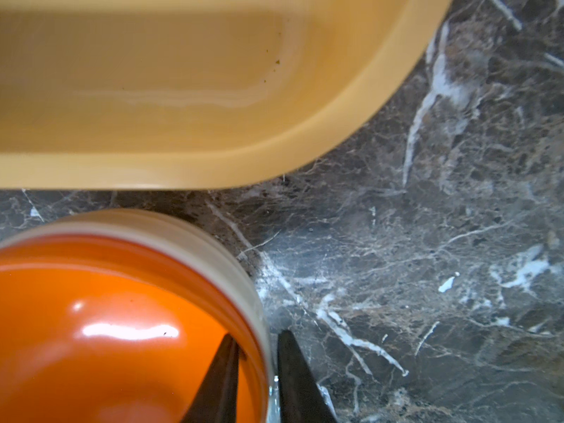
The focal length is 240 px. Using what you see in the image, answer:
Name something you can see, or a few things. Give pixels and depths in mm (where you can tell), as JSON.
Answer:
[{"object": "orange bowl", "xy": [68, 348], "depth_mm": 99}, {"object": "white bowl", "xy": [205, 238]}]

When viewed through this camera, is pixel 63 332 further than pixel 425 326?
No

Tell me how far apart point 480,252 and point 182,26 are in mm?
193

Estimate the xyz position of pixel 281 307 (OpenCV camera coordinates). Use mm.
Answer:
(-1, 57, 150)

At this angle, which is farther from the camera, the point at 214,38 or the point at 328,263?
the point at 328,263

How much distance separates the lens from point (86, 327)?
102 millimetres

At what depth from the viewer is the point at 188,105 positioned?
4.17 inches

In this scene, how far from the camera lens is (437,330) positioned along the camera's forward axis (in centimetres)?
16.4

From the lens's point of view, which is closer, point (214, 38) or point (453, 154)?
point (214, 38)

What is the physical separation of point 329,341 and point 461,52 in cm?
16.4

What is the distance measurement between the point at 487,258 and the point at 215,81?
17.7 centimetres

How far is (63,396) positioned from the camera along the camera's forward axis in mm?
95

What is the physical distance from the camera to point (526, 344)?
0.173m

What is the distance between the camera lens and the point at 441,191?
137 millimetres

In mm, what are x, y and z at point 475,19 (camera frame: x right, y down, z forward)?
(86, -81, 115)

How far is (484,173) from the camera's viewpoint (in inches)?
5.36

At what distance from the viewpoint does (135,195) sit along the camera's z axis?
0.123 m
